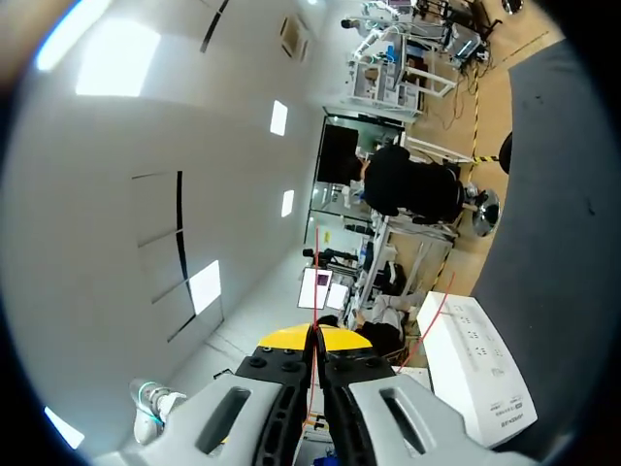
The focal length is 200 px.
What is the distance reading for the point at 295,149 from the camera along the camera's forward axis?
4264mm

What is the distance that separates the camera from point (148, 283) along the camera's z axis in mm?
1424

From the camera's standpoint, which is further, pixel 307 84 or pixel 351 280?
pixel 307 84

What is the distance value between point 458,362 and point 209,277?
9.163 ft

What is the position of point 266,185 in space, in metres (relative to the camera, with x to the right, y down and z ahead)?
(-0.878, -0.917, 3.484)

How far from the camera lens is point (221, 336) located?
2.66 m

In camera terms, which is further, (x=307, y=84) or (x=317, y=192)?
(x=317, y=192)

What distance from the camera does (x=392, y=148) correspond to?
3.995 ft

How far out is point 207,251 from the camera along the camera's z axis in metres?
2.32

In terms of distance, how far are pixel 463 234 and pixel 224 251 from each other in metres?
2.92

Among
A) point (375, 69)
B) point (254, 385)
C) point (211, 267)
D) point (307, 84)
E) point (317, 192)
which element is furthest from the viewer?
point (317, 192)

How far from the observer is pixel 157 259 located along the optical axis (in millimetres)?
1515

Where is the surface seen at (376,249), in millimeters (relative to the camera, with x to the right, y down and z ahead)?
(568, 106, 1847)

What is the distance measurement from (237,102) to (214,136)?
1.889 ft

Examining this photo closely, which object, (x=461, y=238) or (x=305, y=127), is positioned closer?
(x=461, y=238)

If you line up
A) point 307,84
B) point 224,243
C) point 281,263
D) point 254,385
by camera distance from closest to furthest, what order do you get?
point 254,385, point 224,243, point 307,84, point 281,263

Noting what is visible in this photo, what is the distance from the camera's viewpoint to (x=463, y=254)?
1429mm

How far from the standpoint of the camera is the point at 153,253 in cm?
145.5

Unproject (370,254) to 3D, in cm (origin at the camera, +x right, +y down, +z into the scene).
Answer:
(52.3, 16.5, 192.1)

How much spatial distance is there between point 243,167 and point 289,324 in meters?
2.60

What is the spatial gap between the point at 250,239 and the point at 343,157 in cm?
220.1

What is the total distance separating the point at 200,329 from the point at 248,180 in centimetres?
232.0

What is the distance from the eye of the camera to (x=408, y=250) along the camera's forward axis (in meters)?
3.11
